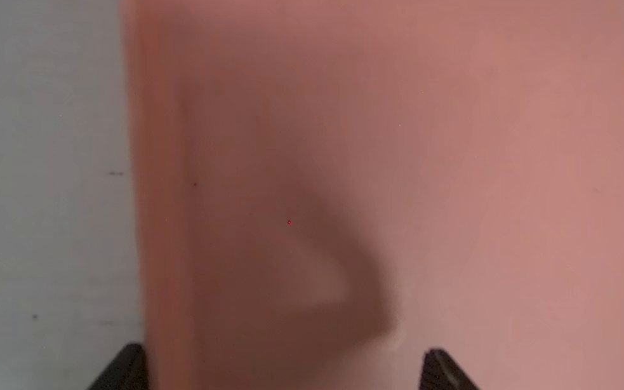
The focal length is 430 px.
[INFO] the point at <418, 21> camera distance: 97 millimeters.
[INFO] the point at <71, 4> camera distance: 87 millimeters.
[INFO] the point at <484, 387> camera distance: 125 millimeters.
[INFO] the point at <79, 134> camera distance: 94 millimeters.
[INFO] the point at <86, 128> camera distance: 94 millimeters.
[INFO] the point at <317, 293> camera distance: 112 millimeters.
